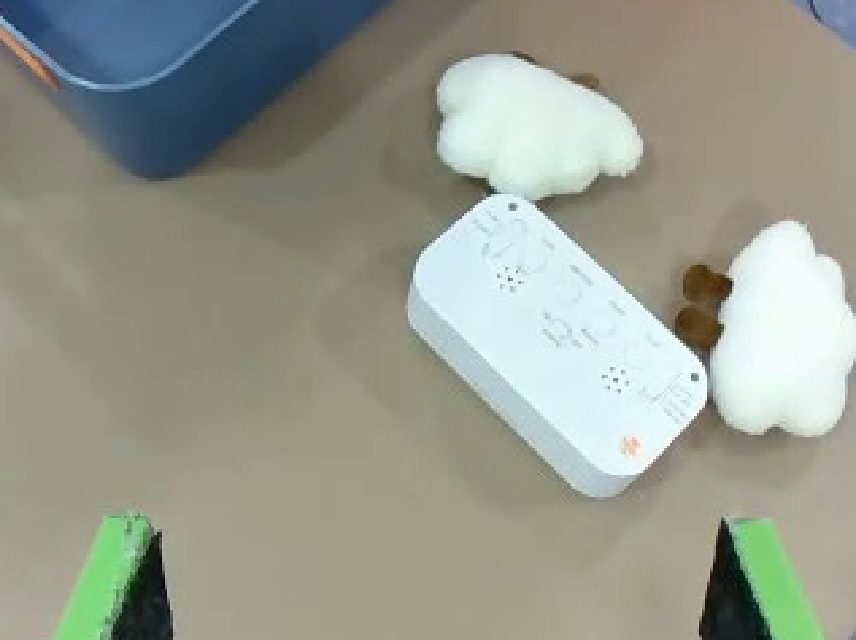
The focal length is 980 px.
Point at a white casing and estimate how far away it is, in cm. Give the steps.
Position in the image: (581, 371)
Edges: (442, 236), (664, 449)
Apparent size = sqrt((664 - 442)^2 + (449 - 236)^2) = 308 px
Actual size ≈ 13.3 cm
Depth = focal length * actual size / apparent size = 980 * 13.3 / 308 = 42.3 cm
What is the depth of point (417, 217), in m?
0.487
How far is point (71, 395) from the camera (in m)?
0.444
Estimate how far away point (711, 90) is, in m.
0.525
